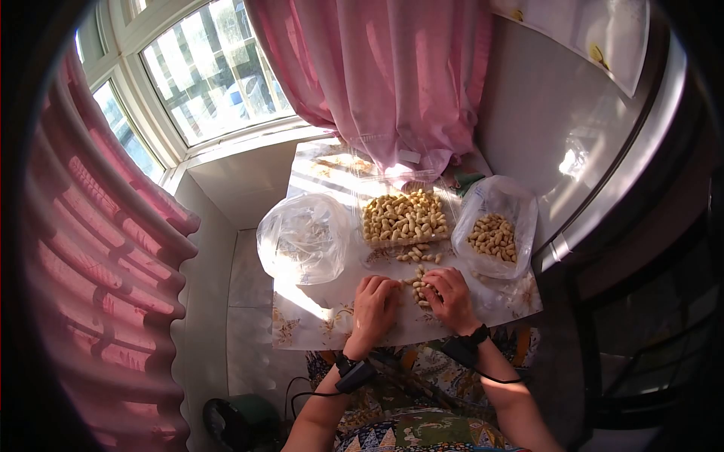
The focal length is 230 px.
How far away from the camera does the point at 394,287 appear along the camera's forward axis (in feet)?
1.42

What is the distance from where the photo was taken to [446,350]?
0.35m

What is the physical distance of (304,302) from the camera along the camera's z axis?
0.45 m

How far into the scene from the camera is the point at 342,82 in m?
0.52

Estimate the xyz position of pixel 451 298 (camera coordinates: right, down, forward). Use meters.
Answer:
(0.130, 0.133, 0.365)

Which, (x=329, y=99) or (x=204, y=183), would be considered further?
(x=204, y=183)

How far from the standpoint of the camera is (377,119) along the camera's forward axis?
62.0cm

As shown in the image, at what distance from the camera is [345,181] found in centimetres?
62.0

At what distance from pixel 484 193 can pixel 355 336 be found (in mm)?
371

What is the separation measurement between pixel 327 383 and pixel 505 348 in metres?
0.42

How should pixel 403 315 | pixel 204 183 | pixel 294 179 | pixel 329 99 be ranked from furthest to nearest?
pixel 204 183 > pixel 294 179 > pixel 329 99 > pixel 403 315

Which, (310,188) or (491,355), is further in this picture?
(310,188)

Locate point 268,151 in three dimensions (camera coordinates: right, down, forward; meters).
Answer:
(-0.405, -0.266, 0.785)

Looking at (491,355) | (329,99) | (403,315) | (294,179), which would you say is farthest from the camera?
(294,179)

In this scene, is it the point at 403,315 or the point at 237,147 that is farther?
the point at 237,147

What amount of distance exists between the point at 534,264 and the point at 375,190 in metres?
0.45

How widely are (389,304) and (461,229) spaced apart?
198mm

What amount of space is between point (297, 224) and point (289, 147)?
0.40 meters

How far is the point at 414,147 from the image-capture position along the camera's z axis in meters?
0.64

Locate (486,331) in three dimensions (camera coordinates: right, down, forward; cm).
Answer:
(21.2, 20.9, 36.6)

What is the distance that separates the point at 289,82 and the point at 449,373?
3.039 ft

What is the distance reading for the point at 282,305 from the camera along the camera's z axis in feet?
1.45

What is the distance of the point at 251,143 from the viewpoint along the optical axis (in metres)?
0.75
